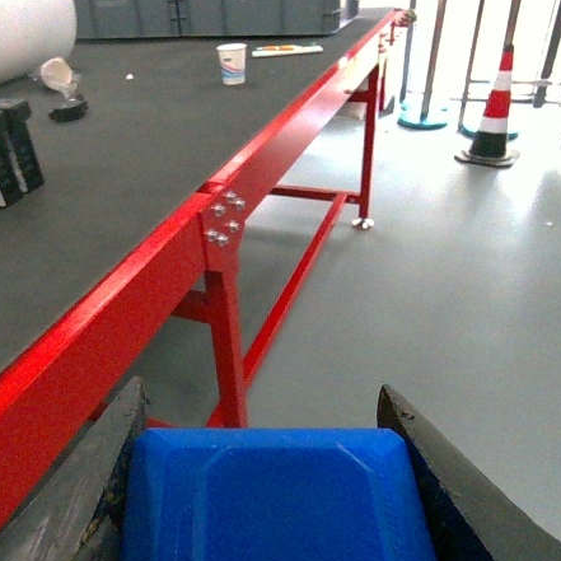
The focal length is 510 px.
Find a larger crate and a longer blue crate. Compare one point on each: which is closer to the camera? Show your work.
Larger crate: pixel (246, 1), depth ~ 177.4 cm
Longer blue crate: pixel (227, 501), depth ~ 6.9 cm
Depths: 6.9 < 177.4
Answer: longer blue crate
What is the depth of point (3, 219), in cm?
70.8
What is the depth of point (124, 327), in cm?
55.6
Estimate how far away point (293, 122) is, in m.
1.007
